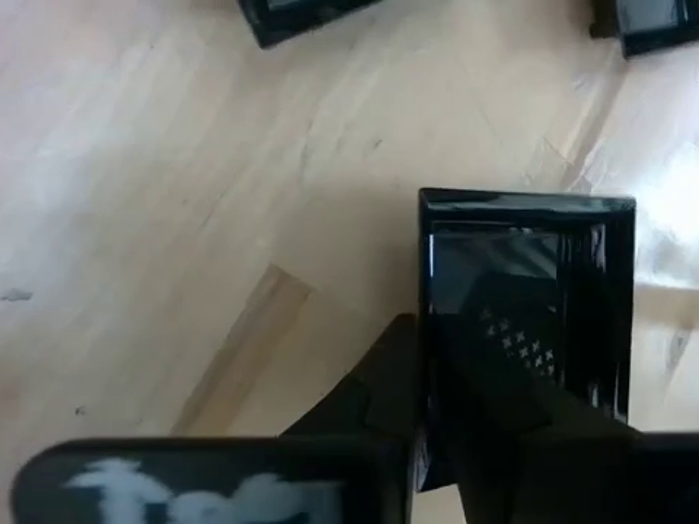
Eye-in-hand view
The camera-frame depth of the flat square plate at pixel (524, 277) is 0.109 m.
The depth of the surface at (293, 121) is 0.098 m.
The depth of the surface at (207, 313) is 0.095 m.
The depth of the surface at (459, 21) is 0.110 m.
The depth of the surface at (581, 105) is 0.124 m.
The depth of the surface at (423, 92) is 0.108 m.
